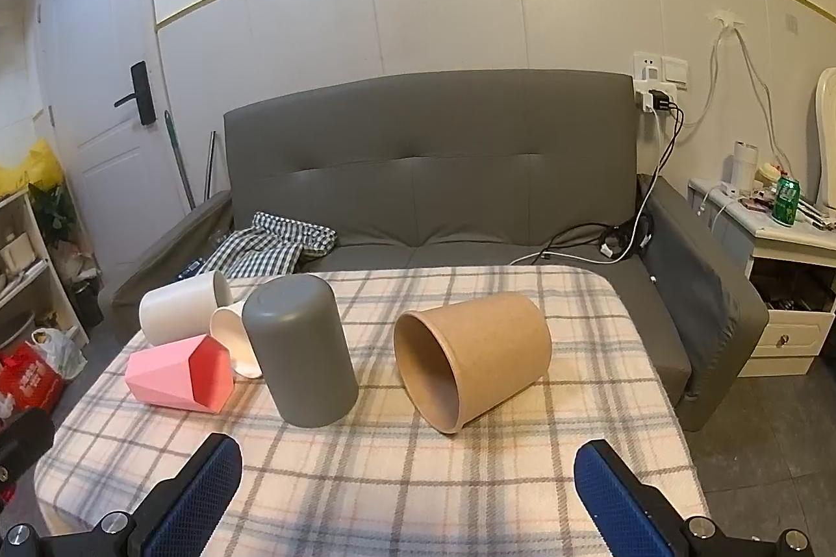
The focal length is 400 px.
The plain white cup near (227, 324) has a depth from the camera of 13.2 inches.
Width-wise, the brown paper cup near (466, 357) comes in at 2.9 inches.
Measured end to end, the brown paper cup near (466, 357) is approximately 4.6 inches.
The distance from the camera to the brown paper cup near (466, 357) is 9.4 inches.
